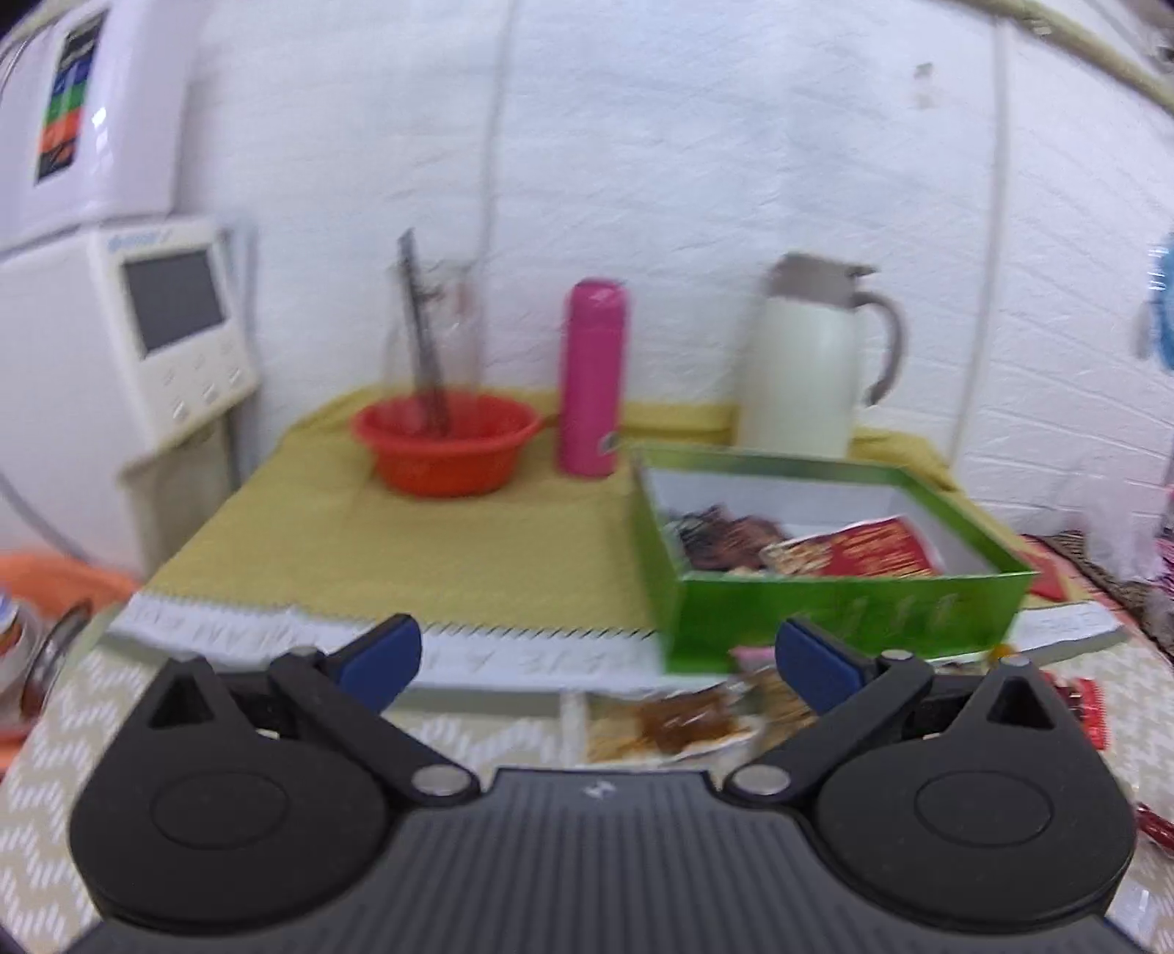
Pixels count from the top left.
[request] Is it wrong to say the red snack pack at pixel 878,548 isn't to the right of the pink bottle at pixel 593,332?
[reply] yes
[request] With columns numbered from the left edge, is the column shift that would bring the red snack pack to the centre positive or negative?
[reply] negative
